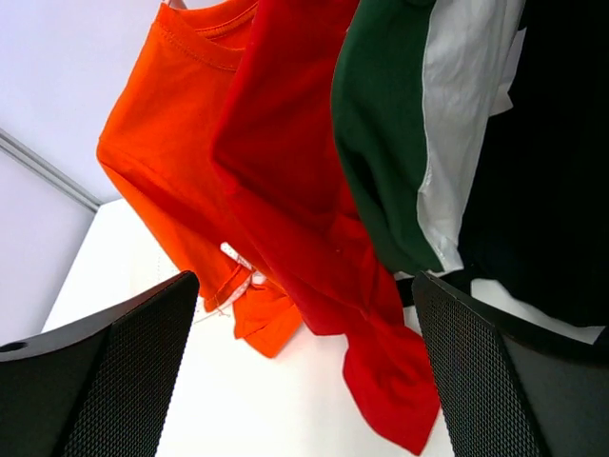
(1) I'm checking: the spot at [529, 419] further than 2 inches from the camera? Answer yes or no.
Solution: Yes
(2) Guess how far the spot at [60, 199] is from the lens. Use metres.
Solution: Roughly 0.973 metres
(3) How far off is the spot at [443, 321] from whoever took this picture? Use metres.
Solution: Roughly 0.118 metres
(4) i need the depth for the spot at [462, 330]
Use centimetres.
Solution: Roughly 10.3 centimetres
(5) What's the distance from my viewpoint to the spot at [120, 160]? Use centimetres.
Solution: Roughly 40.3 centimetres
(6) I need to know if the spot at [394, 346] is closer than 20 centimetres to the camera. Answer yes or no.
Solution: No
